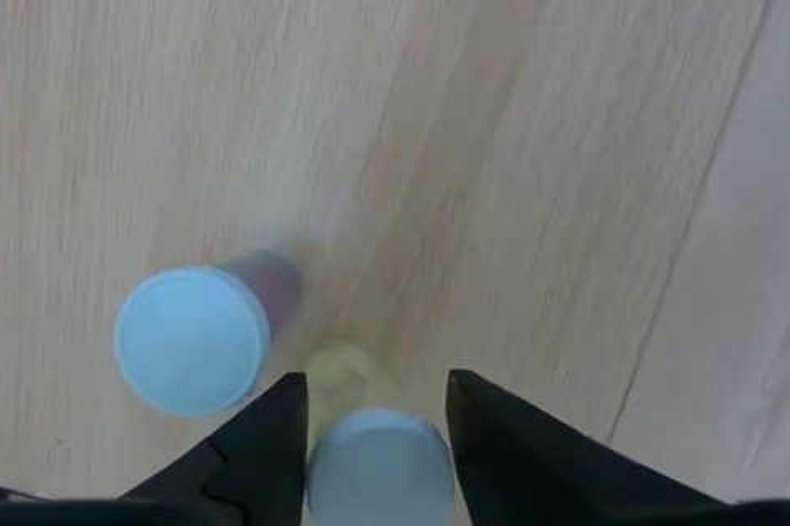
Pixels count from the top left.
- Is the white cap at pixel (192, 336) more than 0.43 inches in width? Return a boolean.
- true
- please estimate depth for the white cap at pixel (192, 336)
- 3.5 inches
